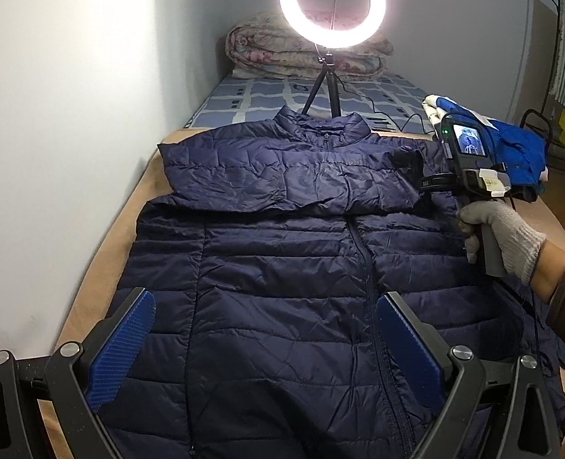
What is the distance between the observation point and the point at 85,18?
0.23 m

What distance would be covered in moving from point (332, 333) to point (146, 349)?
0.633 ft

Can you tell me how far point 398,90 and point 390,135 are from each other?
2.243 ft

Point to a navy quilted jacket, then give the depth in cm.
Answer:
[284,273], 32.2 cm

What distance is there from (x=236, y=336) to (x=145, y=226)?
21.4 cm

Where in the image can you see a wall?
(14, 111)

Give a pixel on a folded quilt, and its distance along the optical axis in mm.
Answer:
[307,54], 1042 mm

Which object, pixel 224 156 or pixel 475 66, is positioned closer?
pixel 224 156

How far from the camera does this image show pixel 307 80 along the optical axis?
109.0cm

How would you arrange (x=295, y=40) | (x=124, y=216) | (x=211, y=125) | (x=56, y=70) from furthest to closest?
(x=295, y=40), (x=211, y=125), (x=124, y=216), (x=56, y=70)

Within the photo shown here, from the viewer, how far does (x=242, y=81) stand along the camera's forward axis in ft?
3.52

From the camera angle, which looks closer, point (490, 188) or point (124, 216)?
point (490, 188)

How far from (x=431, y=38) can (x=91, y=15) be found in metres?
1.90

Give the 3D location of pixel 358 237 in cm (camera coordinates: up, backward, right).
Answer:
(-1.2, -37.7, 10.7)

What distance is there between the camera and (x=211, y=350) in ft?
0.78

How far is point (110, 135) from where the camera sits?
38.6cm

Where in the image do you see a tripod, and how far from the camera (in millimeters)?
(333,92), 640 millimeters

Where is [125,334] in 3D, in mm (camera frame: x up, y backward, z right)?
(-38, -81, -54)

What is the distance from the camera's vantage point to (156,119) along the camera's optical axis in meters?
0.56

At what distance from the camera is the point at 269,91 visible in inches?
37.43

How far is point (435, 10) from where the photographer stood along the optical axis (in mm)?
1141
